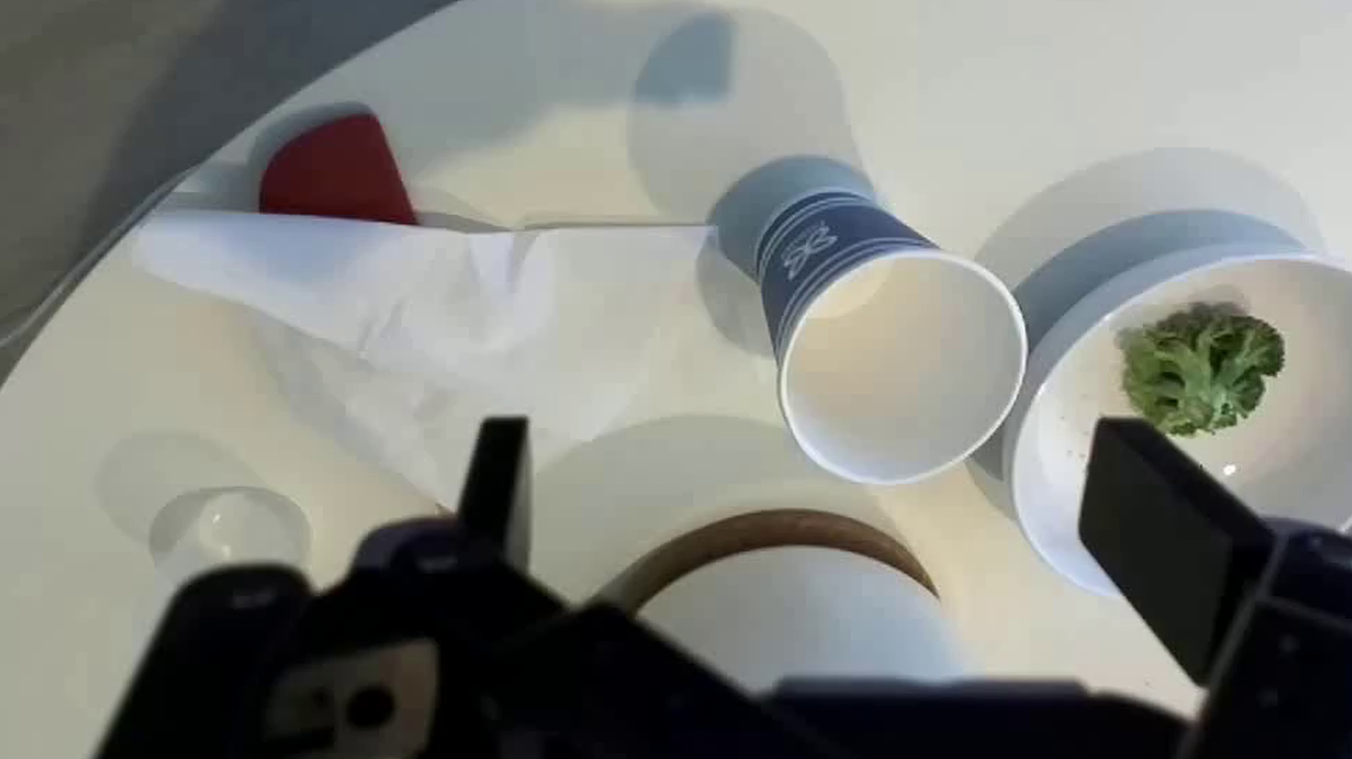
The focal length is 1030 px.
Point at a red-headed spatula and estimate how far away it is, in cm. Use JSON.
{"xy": [337, 171], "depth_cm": 40.8}
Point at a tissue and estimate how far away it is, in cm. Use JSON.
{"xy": [469, 317], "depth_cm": 45.5}
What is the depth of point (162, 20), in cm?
111.0
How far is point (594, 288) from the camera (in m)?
0.455
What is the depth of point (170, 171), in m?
1.179
